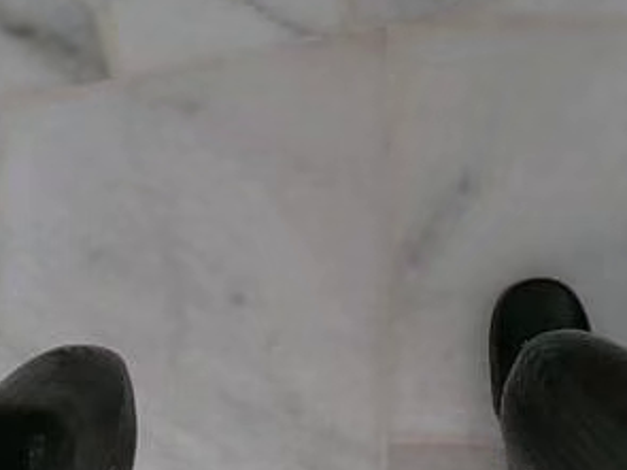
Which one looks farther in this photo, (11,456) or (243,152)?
(243,152)

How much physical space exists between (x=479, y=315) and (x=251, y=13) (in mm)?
299

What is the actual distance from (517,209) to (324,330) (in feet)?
0.568

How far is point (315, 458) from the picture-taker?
666 millimetres

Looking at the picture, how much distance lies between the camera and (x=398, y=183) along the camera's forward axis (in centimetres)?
68.1

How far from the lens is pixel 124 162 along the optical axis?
70.5 centimetres

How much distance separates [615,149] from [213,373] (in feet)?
1.148

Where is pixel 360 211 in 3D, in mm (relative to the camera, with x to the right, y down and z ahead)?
(36, -17, 682)

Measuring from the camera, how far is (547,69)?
68.1 centimetres

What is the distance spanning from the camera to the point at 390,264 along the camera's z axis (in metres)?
0.675

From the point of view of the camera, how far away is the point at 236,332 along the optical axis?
2.234 ft

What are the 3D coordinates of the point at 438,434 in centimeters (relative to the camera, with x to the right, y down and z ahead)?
(9.6, 15.3, 65.9)

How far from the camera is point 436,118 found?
2.246 ft

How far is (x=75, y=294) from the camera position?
0.698 m

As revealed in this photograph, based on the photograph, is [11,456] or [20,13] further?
[20,13]

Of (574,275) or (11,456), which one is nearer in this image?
(11,456)

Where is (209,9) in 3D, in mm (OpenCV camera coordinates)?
(-85, -181, 713)

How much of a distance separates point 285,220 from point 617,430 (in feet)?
2.009

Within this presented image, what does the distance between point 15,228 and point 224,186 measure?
0.589ft

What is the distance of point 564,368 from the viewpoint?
9.4 centimetres

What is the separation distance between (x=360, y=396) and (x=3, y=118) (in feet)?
1.228
